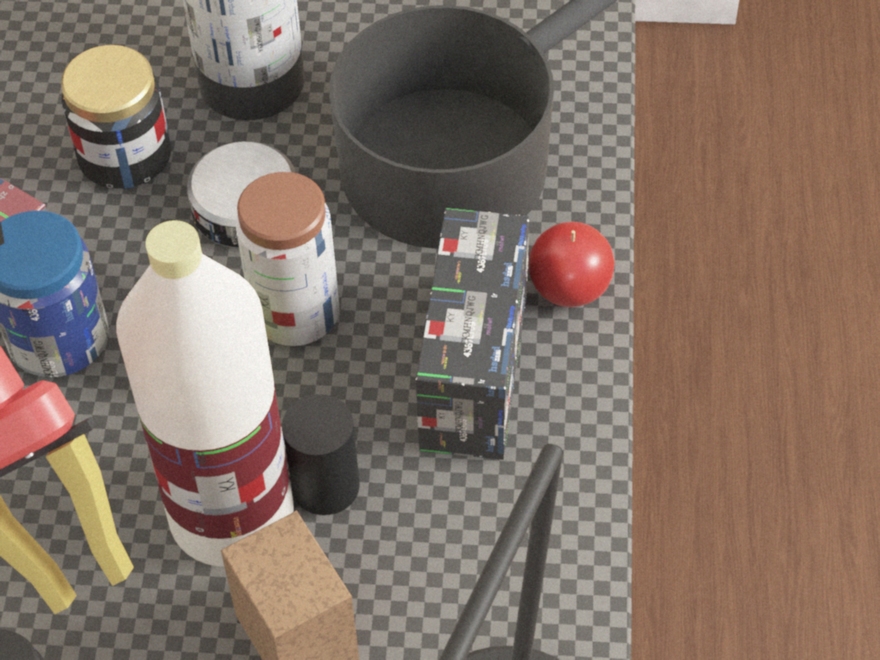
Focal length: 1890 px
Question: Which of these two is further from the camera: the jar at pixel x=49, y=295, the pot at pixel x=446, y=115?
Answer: The pot, by depth.

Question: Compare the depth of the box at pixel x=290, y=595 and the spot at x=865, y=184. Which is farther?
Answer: Probably the spot at x=865, y=184.

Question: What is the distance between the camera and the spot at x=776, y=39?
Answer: 8.8 feet, roughly.

